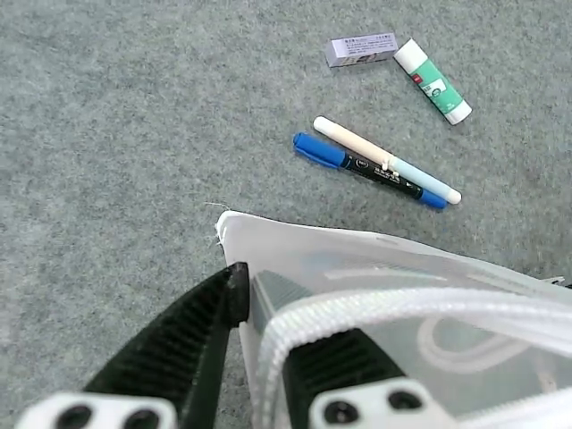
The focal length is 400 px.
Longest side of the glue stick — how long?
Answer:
7.7 cm.
